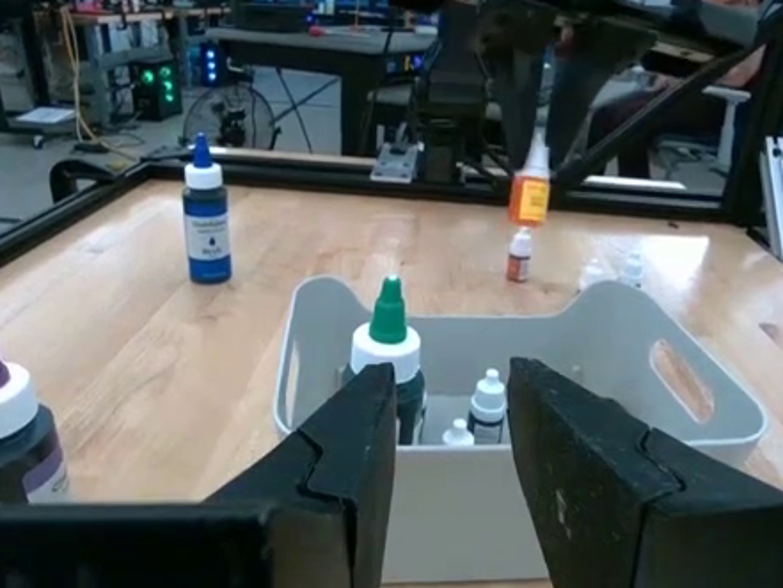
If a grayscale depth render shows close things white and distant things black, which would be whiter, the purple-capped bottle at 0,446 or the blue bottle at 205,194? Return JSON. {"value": "the purple-capped bottle"}
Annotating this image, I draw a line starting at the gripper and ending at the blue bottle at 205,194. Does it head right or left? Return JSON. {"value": "left"}
